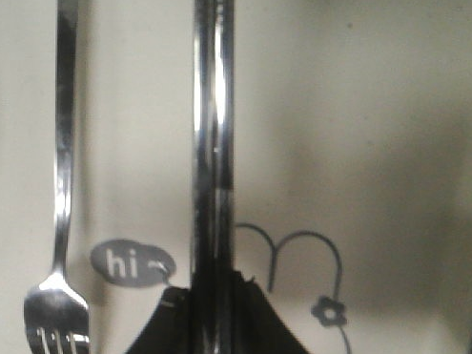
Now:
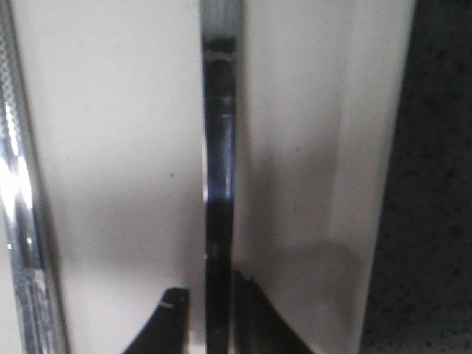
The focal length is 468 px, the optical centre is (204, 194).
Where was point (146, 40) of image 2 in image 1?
out of view
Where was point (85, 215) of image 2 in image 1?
[271, 62]
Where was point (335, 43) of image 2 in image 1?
out of view
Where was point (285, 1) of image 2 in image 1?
out of view
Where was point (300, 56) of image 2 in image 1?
out of view
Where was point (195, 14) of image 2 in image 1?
out of view
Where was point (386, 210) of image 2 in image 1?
out of view
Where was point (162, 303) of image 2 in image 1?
on the gripper
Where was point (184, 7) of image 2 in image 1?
out of view
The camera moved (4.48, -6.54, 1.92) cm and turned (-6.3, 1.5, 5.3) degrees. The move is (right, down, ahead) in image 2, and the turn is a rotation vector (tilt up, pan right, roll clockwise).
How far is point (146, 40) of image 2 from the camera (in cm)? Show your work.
Same point in image 1: out of view, so can't triangulate
Estimated depth: about 11.1 cm
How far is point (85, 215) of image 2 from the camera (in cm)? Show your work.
Same point in image 1: (271, 62)
Lens distortion: small
Without the rotation = (271, 62) rotated by (6.3, -1.5, -5.3) degrees = (246, 0)
Shift in y = 0 - 215 = -215 px
Pixels from centre = 0 - 194 = -194 px
Depth = (focal length * move down - pixels from centre * move ahead) / shift = (468 * (-6.54) - (-194) * 1.92) / (-215) = (-3060.72 - (-372.48)) / (-215) = -2688.24 / (-215) = 12.5 cm
